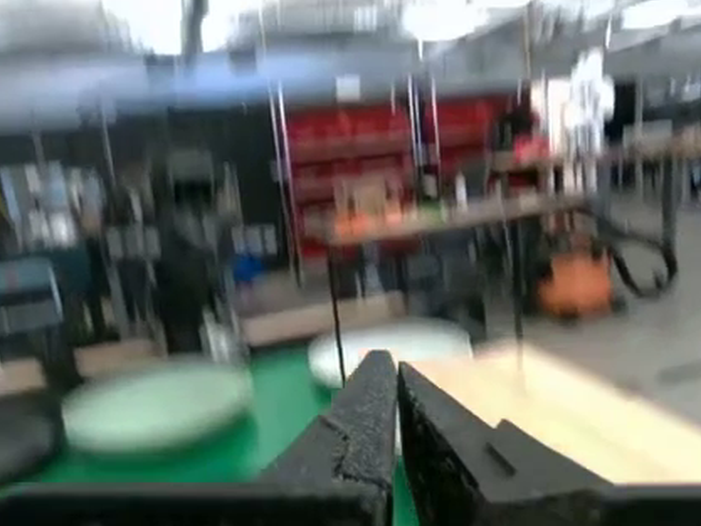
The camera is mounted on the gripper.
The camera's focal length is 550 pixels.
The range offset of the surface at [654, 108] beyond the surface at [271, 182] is 0.78 m.
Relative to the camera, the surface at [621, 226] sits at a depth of 3.16 m.
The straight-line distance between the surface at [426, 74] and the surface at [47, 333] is 3.18 m.
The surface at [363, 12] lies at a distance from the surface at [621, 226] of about 2.34 m.
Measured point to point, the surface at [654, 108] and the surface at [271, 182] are 3.36 m apart.
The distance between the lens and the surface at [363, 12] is 4.02 m.
